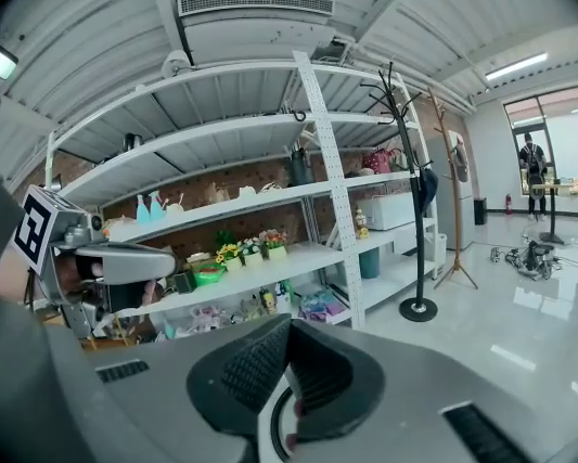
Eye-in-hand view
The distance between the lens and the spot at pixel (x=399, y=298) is 118.0 cm.
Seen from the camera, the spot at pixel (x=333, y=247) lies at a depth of 117.9 cm.
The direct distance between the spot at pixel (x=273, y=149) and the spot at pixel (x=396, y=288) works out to 147.7 cm.
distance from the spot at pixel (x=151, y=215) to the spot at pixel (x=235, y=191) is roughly 74.4 cm
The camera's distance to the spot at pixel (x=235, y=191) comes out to 140.1 cm.
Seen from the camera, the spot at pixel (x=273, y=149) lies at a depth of 124.1 cm.
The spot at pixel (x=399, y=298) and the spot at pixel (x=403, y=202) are 82.4 cm apart.
